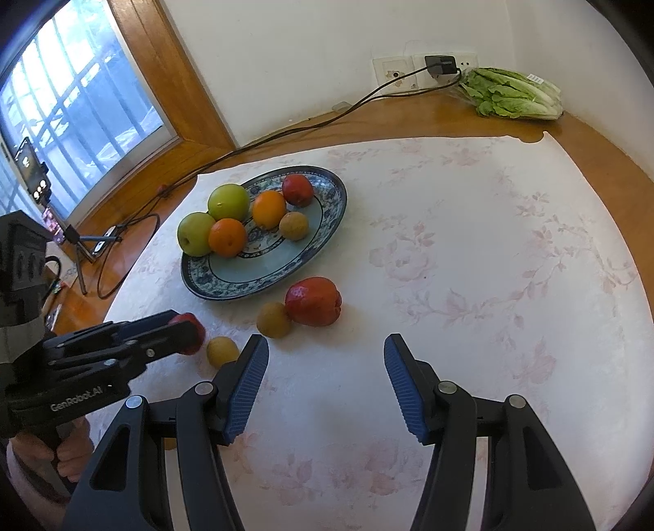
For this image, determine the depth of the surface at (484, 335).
It's 0.124 meters away.
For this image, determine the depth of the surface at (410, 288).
It's 0.159 meters away.
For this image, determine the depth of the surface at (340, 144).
It's 0.333 meters away.
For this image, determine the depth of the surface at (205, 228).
It's 0.213 meters away.
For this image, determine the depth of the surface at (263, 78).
It's 0.370 meters away.
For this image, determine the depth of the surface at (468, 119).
It's 0.297 meters away.
